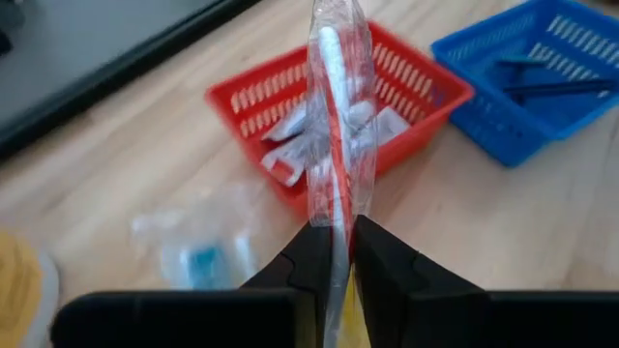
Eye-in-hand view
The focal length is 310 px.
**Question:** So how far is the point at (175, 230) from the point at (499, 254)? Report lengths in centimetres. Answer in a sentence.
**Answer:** The distance of the point at (175, 230) from the point at (499, 254) is about 21.5cm.

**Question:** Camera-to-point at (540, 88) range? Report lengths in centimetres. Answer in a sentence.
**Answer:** From where the picture was taken, the point at (540, 88) is about 25.5cm away.

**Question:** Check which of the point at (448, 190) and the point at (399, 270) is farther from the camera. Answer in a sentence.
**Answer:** Of the point at (448, 190) and the point at (399, 270), the one sitting further away is the point at (448, 190).

